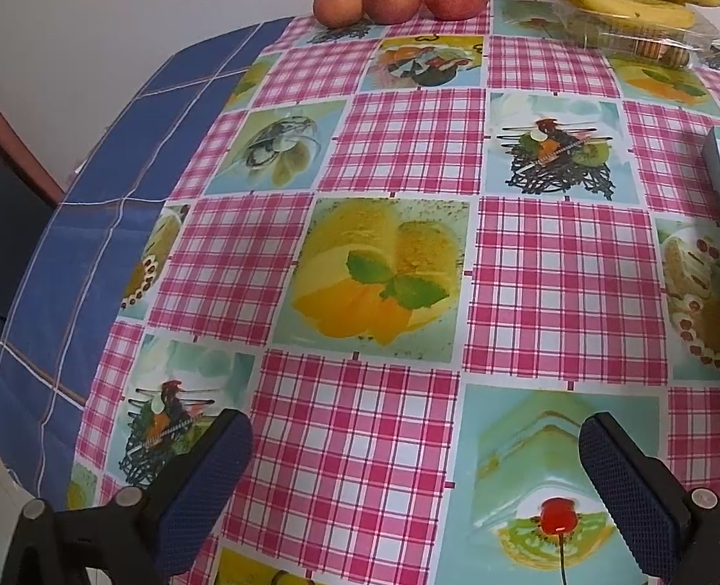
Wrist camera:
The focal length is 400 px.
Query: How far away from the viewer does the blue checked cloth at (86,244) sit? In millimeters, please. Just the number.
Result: 376
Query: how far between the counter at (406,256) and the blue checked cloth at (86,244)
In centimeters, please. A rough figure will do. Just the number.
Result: 37
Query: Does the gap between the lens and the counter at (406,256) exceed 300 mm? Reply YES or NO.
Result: NO
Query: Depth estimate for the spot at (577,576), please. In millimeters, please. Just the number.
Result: 136
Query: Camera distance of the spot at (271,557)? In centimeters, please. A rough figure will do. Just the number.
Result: 18
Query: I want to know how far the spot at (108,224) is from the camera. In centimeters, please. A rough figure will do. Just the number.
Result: 38
